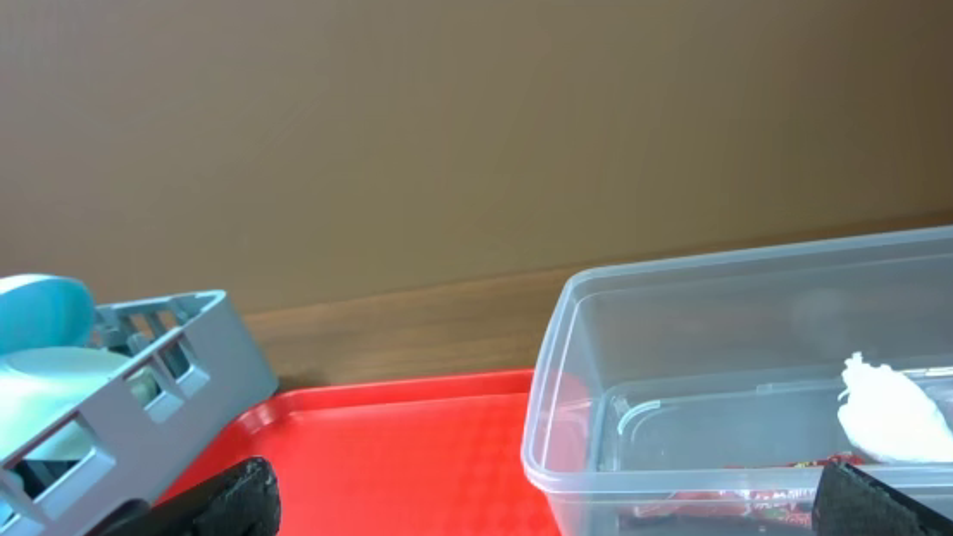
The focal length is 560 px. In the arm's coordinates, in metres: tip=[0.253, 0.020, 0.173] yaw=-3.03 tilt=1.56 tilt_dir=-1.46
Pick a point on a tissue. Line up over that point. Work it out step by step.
Tissue: pixel (898, 412)
Spot straight below the gripper: below the picture
Offset right in the picture ≈ 0.156 m
Offset up in the picture ≈ 0.162 m
Picture right, in the arm's axes = (cos(yaw), sin(yaw)) = (cos(-3.03), sin(-3.03)) = (-0.994, -0.111)
Picture up, in the arm's axes = (-sin(yaw), cos(yaw)) = (0.111, -0.994)
Move = offset right * picture right + offset up * picture up = 0.156 * (-0.994, -0.111) + 0.162 * (0.111, -0.994) = (-0.137, -0.178) m
New position = tip + move = (0.253, 0.020) + (-0.137, -0.178) = (0.116, -0.158) m
Distance to move = sqrt((-0.137)^2 + (-0.178)^2) = 0.225 m
Lined up already (within 0.02 m)? 0.225 >= 0.02, so no
